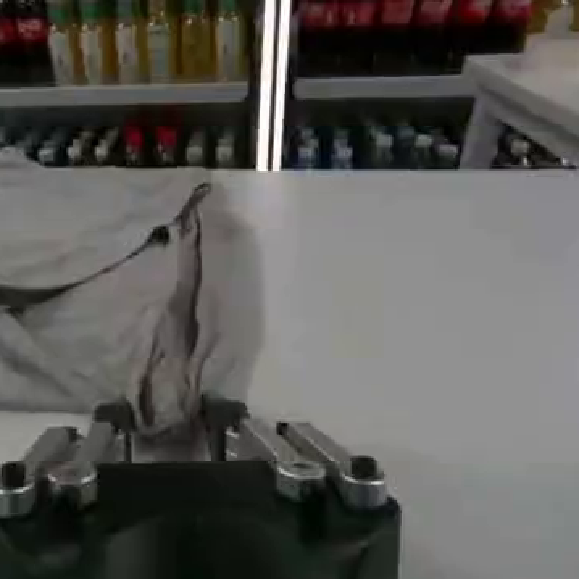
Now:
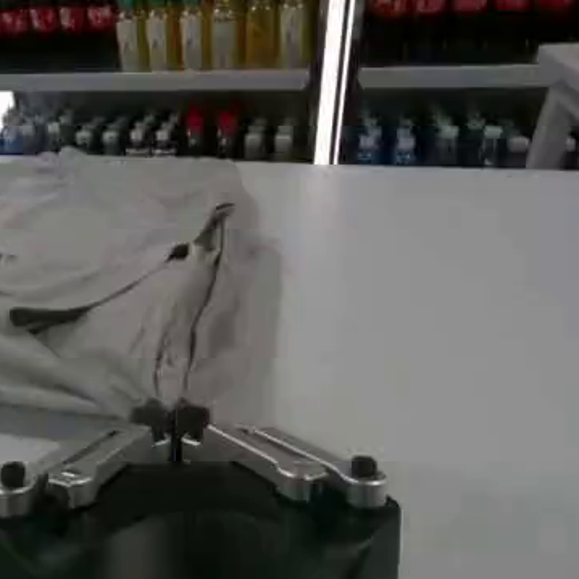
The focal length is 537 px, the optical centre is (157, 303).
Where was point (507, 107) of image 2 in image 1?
[432, 118]
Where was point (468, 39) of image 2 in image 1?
[396, 51]
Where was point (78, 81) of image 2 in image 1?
[9, 96]
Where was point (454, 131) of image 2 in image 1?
[388, 140]
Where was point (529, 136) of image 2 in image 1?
[459, 143]
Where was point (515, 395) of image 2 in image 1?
[557, 413]
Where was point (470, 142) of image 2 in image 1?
[403, 151]
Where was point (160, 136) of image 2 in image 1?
[99, 151]
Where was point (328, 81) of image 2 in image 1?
[266, 93]
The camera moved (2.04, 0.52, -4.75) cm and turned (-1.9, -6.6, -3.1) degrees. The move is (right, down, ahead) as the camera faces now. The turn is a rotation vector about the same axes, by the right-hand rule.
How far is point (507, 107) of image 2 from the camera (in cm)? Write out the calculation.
Match in image 1: (432, 118)
Lens distortion: small
Corrected for the turn = (432, 118) rotated by (1.9, 6.6, 3.1) degrees = (531, 102)
Disparity in x = 531 - 507 = 24 px
Pixels from centre = 531 - 157 = 374 px
Depth = (focal length * move right - pixels from centre * move ahead) / disparity = (537 * 2.04 - 374 * (-4.75)) / 24 = (1095.48 - (-1776.5)) / 24 = 2871.98 / 24 = 119.7 cm
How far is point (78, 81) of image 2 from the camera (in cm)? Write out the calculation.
Match in image 1: (9, 96)
Lens distortion: small
Corrected for the turn = (9, 96) rotated by (1.9, 6.6, 3.1) degrees = (84, 74)
Disparity in y = 74 - 81 = -7 px, too small to triangulate
Depth by eye ~ 125.6 cm
